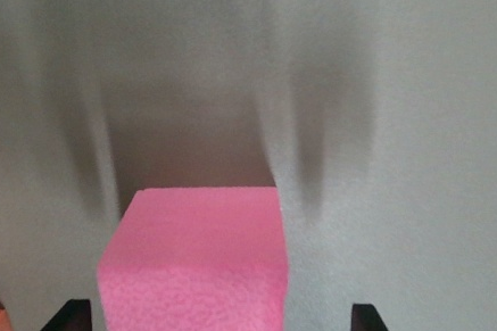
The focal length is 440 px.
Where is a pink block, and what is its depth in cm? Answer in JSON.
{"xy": [192, 269], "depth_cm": 12.6}
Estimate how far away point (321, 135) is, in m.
0.180
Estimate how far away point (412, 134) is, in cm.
18.0
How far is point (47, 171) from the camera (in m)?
0.183
